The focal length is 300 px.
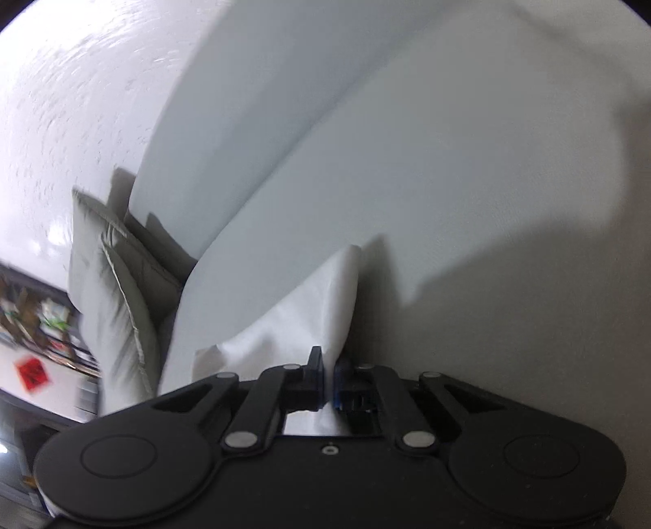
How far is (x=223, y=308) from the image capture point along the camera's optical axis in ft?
1.255

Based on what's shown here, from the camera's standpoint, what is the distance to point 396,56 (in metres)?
0.289

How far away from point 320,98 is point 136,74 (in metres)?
0.473

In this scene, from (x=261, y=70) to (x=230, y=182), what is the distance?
0.222 m

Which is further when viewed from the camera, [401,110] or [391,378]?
[401,110]

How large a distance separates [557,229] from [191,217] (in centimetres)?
66.6

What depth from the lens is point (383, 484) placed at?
0.045m

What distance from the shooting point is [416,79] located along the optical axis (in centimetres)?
23.7

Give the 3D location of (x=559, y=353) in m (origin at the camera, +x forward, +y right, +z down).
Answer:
(0.084, 0.084, 0.025)

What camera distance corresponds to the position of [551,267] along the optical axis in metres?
0.101

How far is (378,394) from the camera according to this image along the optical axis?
0.270 feet

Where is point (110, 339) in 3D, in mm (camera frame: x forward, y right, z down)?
(605, -558, 142)

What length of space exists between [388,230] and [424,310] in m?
0.067

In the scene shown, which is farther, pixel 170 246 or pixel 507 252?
pixel 170 246

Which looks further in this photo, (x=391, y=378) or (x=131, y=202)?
(x=131, y=202)

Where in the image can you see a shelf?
(36, 325)

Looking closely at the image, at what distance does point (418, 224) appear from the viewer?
174mm

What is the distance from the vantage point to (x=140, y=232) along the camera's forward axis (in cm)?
70.3
